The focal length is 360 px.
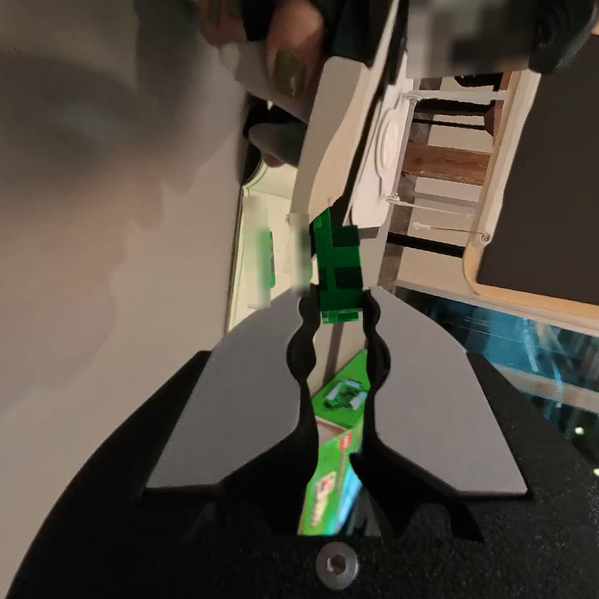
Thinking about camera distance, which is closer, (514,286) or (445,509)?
(445,509)

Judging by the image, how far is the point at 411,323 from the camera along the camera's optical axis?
10.2 cm

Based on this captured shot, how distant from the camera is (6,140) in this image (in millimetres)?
150

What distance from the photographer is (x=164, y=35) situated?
19.3cm

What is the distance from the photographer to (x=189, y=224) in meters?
0.235

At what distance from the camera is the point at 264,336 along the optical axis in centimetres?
10.1

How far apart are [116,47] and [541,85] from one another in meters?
0.430

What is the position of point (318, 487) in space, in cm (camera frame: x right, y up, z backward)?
(2.7, -22.7, -41.8)

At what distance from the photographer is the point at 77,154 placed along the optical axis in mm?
172

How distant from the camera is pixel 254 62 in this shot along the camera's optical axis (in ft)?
0.467

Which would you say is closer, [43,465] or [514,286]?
[43,465]

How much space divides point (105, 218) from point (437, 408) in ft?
0.584

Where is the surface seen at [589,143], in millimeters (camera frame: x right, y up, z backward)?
(338, 177, -386)

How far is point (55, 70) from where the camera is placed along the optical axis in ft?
0.517

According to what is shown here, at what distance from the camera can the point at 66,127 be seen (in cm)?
16.6

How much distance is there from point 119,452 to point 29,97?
0.147m

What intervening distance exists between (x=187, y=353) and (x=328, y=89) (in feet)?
0.640

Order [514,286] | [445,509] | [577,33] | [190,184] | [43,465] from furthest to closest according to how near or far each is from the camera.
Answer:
[514,286], [190,184], [43,465], [577,33], [445,509]

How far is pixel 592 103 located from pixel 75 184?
0.504 metres

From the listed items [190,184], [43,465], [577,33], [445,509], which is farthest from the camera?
[190,184]

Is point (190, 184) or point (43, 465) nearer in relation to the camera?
point (43, 465)

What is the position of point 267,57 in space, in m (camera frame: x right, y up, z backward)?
(-0.010, 0.085, -0.135)

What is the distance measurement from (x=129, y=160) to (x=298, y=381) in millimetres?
160
